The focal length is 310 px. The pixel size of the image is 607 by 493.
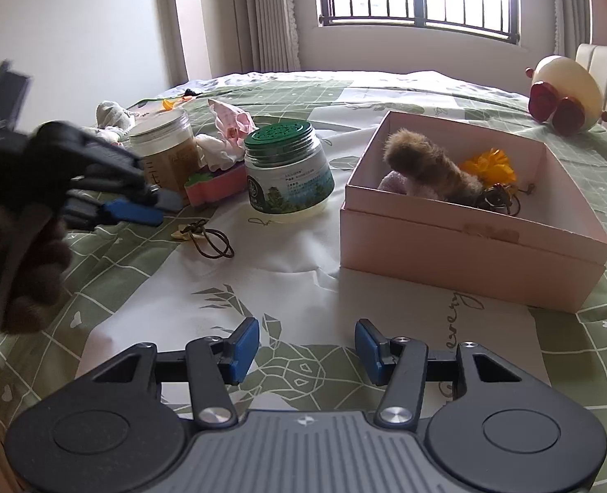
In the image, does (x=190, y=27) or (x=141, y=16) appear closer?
(x=141, y=16)

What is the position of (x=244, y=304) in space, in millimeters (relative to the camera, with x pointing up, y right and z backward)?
(-40, -41, -207)

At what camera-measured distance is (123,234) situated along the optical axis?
0.928 ft

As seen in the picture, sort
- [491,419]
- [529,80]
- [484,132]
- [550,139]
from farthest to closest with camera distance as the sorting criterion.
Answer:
[529,80]
[550,139]
[484,132]
[491,419]

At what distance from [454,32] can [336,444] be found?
7.263 ft

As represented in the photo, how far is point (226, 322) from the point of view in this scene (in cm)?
19.4

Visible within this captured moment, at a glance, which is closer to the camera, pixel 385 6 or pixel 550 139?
pixel 550 139

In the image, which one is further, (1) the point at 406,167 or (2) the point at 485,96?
(2) the point at 485,96

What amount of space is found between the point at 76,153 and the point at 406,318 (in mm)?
227

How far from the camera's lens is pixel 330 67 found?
75.56 inches

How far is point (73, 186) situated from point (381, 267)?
220mm

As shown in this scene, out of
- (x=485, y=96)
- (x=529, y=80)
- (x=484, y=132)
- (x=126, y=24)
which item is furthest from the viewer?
(x=529, y=80)

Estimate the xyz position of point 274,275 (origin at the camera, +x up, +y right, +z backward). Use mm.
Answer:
(-22, -21, -227)

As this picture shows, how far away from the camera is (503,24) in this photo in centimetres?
127.0

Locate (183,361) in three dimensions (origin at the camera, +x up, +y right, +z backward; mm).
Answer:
(-35, -37, -85)

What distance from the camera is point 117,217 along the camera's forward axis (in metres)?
0.22

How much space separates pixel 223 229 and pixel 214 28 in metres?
2.09

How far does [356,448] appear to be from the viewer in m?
0.05

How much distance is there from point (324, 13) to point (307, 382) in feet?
7.74

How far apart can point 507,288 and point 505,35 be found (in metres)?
2.16

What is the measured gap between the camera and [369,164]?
0.796 feet

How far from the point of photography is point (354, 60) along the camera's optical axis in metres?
1.83

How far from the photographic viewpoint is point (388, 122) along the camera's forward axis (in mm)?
316
